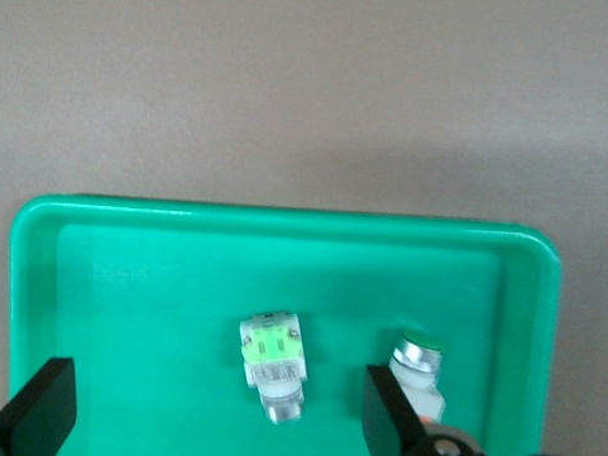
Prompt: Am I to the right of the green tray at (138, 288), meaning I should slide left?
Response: Yes.

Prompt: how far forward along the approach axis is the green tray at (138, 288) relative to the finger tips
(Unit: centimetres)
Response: 16.4 cm or so.

